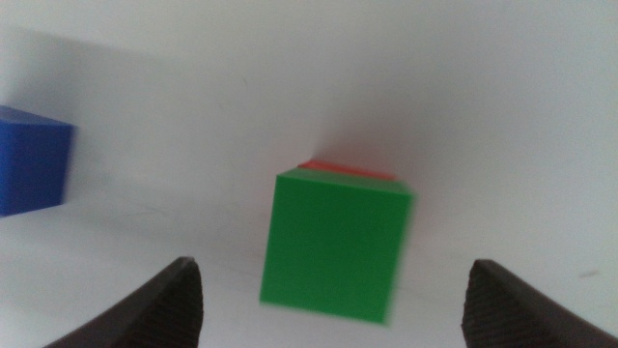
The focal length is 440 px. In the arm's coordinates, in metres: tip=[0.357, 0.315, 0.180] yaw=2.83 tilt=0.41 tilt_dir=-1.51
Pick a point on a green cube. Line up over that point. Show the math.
Green cube: at (340, 212)
Where the gripper would land: (347, 257)
Error right in the picture ≈ -0.003 m
Error up in the picture ≈ 0.018 m
Picture right, in the arm's axes = (cos(yaw), sin(yaw)) = (cos(2.83), sin(2.83)) = (-0.952, 0.307)
Picture up, in the arm's axes = (-sin(yaw), cos(yaw)) = (-0.307, -0.952)
Move = error right · picture right + error up · picture up = -0.003 · (-0.952, 0.307) + 0.018 · (-0.307, -0.952) = (-0.003, -0.018) m
Goal = tip + move = (0.357, 0.315) + (-0.003, -0.018) = (0.354, 0.297) m
Length of the move = √((-0.003)² + (-0.018)²) = 0.018 m
Lined up already (within 0.02 m)? 0.018 < 0.02, so yes
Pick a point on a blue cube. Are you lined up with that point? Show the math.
Blue cube: at (35, 136)
Where the gripper would land: (347, 257)
Error right in the picture ≈ -0.185 m
Error up in the picture ≈ 0.056 m
Picture right, in the arm's axes = (cos(yaw), sin(yaw)) = (cos(2.83), sin(2.83)) = (-0.952, 0.307)
Picture up, in the arm's axes = (-sin(yaw), cos(yaw)) = (-0.307, -0.952)
Move = error right · picture right + error up · picture up = -0.185 · (-0.952, 0.307) + 0.056 · (-0.307, -0.952) = (0.159, -0.110) m
Goal = tip + move = (0.357, 0.315) + (0.159, -0.110) = (0.516, 0.205) m
Length of the move = √(0.159² + (-0.110)²) = 0.193 m
Lined up (within 0.02 m)? 0.193 ≥ 0.02, so no
